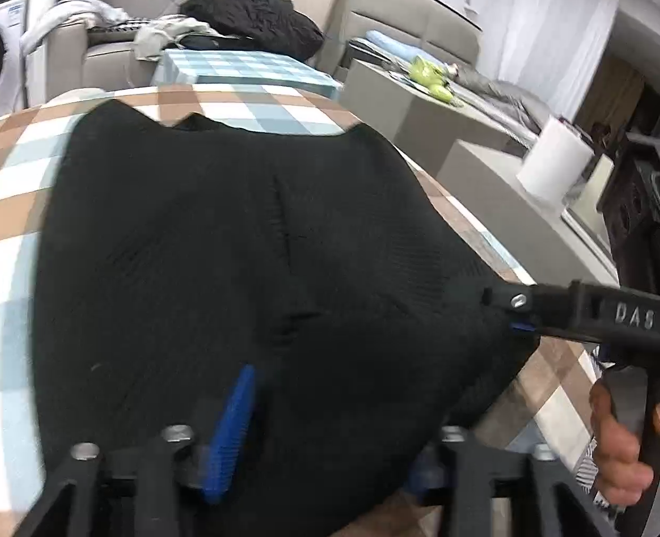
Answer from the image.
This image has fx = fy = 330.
Checking pixel 227,300 against pixel 134,182, the one with less depth is pixel 227,300.
Checking pixel 183,111 against pixel 501,143, the one with less depth is pixel 183,111.
Checking pixel 212,246 against pixel 220,154, the one with less depth is pixel 212,246.
In camera coordinates, pixel 295,25 has a depth of 58in.
Measured in 3D, the distance from pixel 212,246 to pixel 183,111 is 12in.
A straight line from pixel 295,25 to pixel 227,300 would be 76in long.
The Euclidean distance from pixel 134,182 to pixel 220,154 measures 3in.
